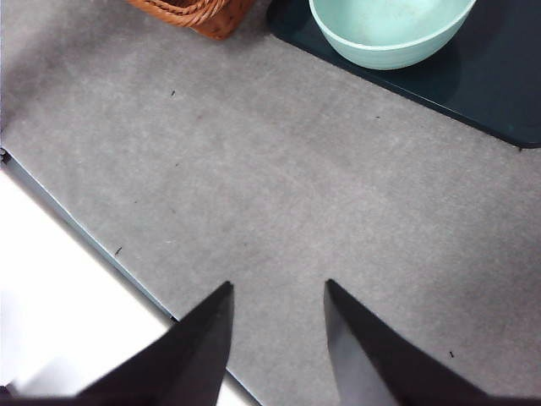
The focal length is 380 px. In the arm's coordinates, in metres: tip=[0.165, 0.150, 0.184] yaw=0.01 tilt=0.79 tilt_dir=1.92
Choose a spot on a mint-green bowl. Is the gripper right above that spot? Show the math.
Mint-green bowl: at (380, 34)
Spot straight below the gripper: (349, 324)
Error right in the picture ≈ 0.041 m
Error up in the picture ≈ 0.233 m
Picture right, in the arm's axes = (cos(yaw), sin(yaw)) = (cos(0.01), sin(0.01)) = (1.000, 0.010)
Picture up, in the arm's axes = (-sin(yaw), cos(yaw)) = (-0.010, 1.000)
Move = error right * picture right + error up * picture up = 0.041 * (1.000, 0.010) + 0.233 * (-0.010, 1.000) = (0.039, 0.233) m
Goal = tip + move = (0.165, 0.150) + (0.039, 0.233) = (0.204, 0.383) m
Distance to move = sqrt(0.039^2 + 0.233^2) = 0.236 m
Lined up (within 0.02 m)? 0.236 >= 0.02, so no
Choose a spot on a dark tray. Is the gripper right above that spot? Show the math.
Dark tray: at (482, 80)
Spot straight below the gripper: (349, 324)
Error right in the picture ≈ 0.110 m
Error up in the picture ≈ 0.175 m
Picture right, in the arm's axes = (cos(yaw), sin(yaw)) = (cos(0.01), sin(0.01)) = (1.000, 0.010)
Picture up, in the arm's axes = (-sin(yaw), cos(yaw)) = (-0.010, 1.000)
Move = error right * picture right + error up * picture up = 0.110 * (1.000, 0.010) + 0.175 * (-0.010, 1.000) = (0.108, 0.176) m
Goal = tip + move = (0.165, 0.150) + (0.108, 0.176) = (0.273, 0.326) m
Distance to move = sqrt(0.108^2 + 0.176^2) = 0.206 m
Lined up (within 0.02 m)? 0.206 >= 0.02, so no
